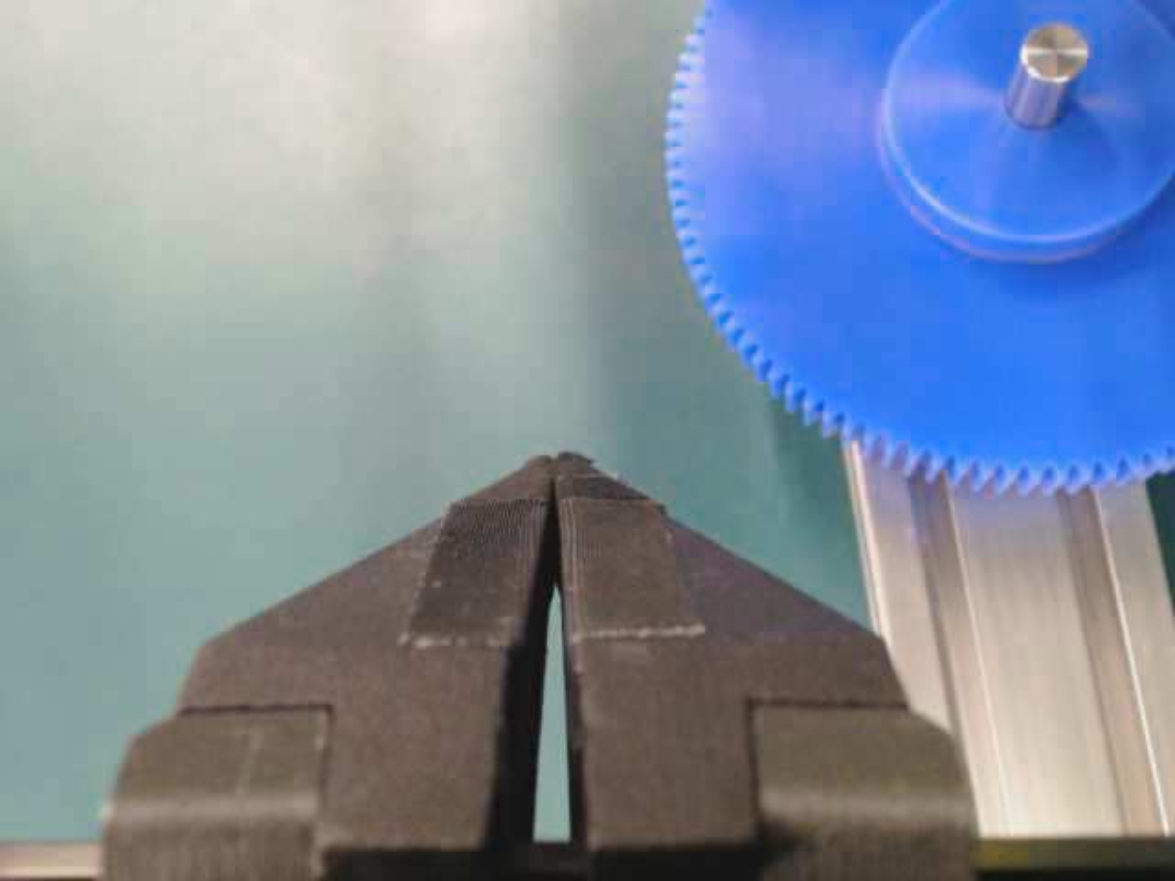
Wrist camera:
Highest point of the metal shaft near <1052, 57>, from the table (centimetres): 7.8
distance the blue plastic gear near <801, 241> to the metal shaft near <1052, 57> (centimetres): 5.8
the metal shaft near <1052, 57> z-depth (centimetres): 21.9
